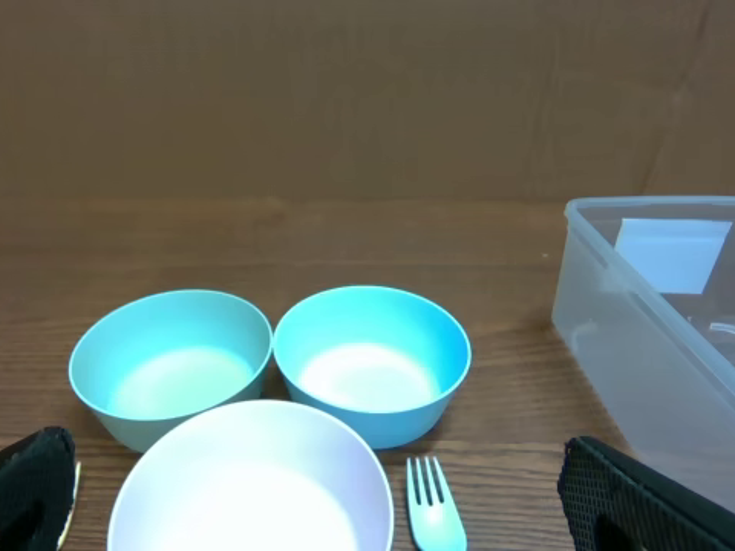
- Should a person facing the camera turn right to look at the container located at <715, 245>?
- no
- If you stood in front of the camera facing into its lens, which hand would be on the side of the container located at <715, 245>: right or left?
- left
